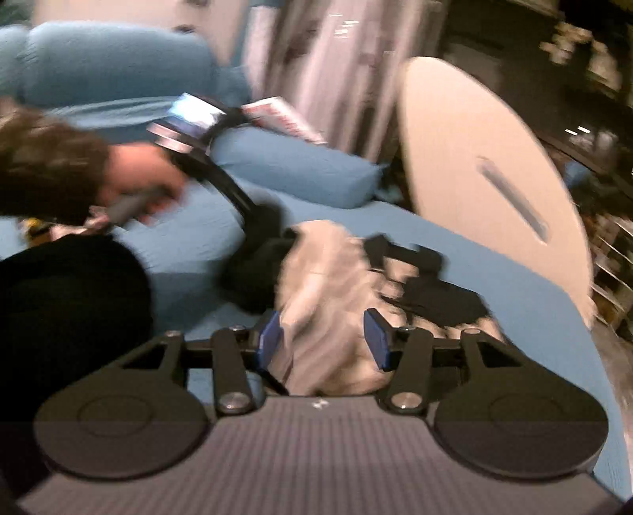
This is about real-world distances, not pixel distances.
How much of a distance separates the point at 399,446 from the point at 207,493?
0.035m

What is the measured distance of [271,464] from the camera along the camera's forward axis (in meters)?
0.042

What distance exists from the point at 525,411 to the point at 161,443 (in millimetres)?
75

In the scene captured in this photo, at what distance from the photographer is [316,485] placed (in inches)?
1.50

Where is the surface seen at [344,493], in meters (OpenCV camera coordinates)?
(0.003, 0.037, 0.036)

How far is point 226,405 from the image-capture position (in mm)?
58

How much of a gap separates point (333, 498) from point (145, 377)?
54 millimetres

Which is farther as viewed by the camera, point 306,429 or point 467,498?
point 306,429

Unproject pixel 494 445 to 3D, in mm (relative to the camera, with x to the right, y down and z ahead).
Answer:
(32, 34, 41)

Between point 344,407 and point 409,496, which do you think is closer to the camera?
point 409,496

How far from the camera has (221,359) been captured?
7.9cm

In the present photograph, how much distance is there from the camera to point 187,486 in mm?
34

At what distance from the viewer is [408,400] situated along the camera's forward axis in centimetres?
6.0

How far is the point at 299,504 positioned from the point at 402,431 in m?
0.026

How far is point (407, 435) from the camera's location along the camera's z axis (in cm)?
4.9

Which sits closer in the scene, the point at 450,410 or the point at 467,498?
the point at 467,498

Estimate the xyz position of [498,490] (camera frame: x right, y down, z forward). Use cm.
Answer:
(2.9, 3.8, 3.2)

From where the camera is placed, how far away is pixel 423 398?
0.196 feet

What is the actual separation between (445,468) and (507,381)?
3.2 centimetres

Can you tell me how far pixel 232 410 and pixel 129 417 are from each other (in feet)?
0.078

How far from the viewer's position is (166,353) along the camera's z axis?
7.7 cm
